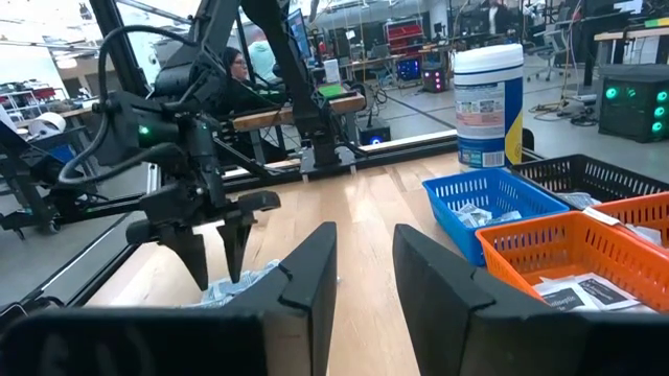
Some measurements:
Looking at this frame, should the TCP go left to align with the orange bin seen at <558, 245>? No
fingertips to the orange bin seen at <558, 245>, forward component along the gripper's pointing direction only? The orange bin seen at <558, 245> is 22 cm ahead.
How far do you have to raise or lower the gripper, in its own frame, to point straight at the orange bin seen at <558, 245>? The up/down offset of the orange bin seen at <558, 245> from the tool axis, in the tool frame, is 13 cm down.
